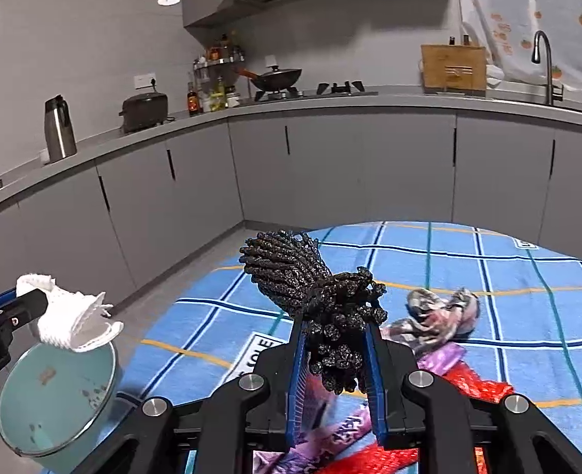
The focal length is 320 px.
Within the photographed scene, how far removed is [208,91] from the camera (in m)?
2.167

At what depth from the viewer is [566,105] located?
1087 millimetres

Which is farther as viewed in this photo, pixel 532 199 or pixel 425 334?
pixel 532 199

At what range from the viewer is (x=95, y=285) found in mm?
1235

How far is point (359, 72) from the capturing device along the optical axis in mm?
1756

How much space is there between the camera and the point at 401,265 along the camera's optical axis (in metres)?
0.400

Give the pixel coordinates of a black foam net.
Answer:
(314, 290)

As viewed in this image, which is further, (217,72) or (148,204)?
(217,72)

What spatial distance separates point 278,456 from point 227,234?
1827 millimetres

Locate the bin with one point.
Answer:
(56, 409)

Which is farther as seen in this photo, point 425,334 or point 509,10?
point 509,10

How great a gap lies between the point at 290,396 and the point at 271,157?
171.0cm

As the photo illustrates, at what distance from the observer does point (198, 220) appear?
173.1 cm

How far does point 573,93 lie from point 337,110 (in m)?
1.331

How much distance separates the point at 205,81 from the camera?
2115mm

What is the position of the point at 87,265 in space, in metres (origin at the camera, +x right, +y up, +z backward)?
(-0.898, -0.120, -1.191)

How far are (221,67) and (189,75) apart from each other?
0.821 feet

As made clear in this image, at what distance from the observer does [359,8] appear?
1.564 meters

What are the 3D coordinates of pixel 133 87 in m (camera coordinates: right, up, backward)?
(-1.047, 0.955, -1.730)
